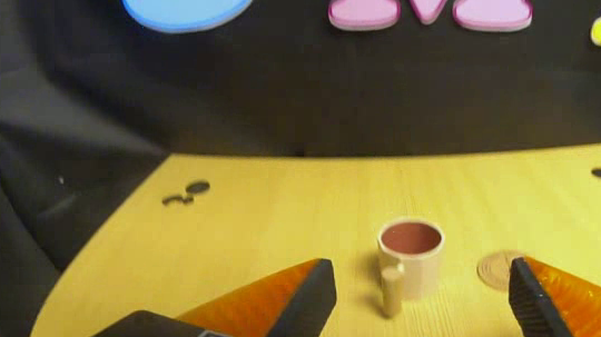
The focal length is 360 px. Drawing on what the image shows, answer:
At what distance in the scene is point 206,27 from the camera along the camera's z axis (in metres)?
0.578

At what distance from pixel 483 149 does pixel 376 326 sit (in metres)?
0.495

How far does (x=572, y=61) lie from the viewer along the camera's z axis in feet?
1.644

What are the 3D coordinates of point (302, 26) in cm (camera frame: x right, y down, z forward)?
(-0.9, -27.0, 56.7)

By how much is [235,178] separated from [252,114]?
0.151 metres

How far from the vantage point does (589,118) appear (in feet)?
1.866

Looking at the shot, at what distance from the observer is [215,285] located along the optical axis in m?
0.480

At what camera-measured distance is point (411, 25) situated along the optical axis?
53.3 cm

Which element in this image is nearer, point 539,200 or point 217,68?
point 539,200

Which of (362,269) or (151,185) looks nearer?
(362,269)

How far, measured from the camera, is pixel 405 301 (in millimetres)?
415

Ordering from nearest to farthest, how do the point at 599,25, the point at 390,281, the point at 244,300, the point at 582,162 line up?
the point at 244,300 → the point at 390,281 → the point at 599,25 → the point at 582,162

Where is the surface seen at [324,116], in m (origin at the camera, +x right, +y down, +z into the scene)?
(0.045, -0.114, 0.686)

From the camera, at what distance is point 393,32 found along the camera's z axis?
54.8cm

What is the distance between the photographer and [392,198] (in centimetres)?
61.6

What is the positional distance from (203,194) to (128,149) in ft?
0.816

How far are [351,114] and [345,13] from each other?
219 mm

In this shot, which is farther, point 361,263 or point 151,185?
point 151,185

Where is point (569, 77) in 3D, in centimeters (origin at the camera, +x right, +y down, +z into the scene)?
(51.3, -19.1, 52.4)

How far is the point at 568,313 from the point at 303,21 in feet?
1.936

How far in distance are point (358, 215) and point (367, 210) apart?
0.020 m

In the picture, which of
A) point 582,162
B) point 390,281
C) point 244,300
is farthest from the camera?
point 582,162

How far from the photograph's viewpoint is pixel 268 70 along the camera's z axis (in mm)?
634
